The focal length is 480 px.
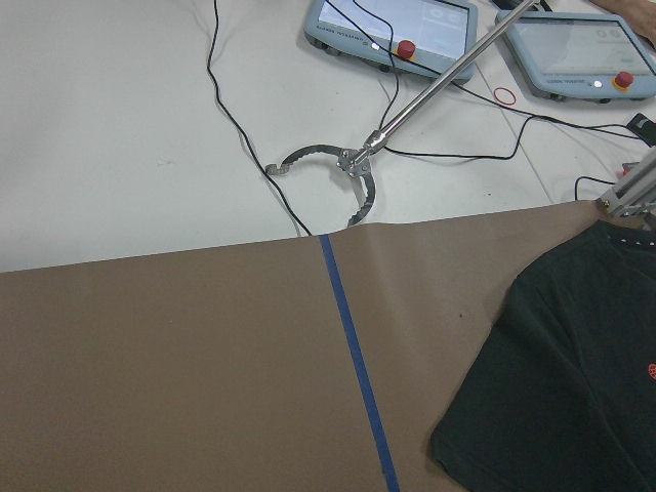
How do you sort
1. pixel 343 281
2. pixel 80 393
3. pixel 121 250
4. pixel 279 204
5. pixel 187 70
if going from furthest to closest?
pixel 187 70
pixel 279 204
pixel 121 250
pixel 343 281
pixel 80 393

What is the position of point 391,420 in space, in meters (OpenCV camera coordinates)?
(0.056, 0.154, 0.426)

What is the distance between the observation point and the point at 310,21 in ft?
2.638

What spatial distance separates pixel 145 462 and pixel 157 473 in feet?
0.042

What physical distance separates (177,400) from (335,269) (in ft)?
0.633

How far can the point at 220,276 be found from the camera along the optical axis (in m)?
0.464

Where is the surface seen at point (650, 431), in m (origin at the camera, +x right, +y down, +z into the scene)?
(0.312, 0.177, 0.460)

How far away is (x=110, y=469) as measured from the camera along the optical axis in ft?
1.211

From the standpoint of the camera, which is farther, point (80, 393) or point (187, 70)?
point (187, 70)

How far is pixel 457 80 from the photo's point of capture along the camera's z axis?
819 millimetres

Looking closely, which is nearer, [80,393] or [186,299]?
[80,393]

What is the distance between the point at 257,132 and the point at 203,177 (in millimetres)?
114

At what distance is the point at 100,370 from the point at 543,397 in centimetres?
40.7

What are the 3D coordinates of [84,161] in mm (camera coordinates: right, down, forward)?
(-317, -114, 620)

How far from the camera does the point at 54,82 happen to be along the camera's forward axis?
0.675 metres

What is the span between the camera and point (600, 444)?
0.443 metres

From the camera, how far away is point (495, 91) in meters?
0.845

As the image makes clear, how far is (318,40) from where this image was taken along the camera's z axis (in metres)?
0.791

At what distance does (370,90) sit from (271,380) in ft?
1.763

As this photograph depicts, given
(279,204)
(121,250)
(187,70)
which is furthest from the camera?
(187,70)

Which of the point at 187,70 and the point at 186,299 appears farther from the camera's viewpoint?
the point at 187,70

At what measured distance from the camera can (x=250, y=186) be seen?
649 mm

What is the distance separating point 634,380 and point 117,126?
69.9 cm
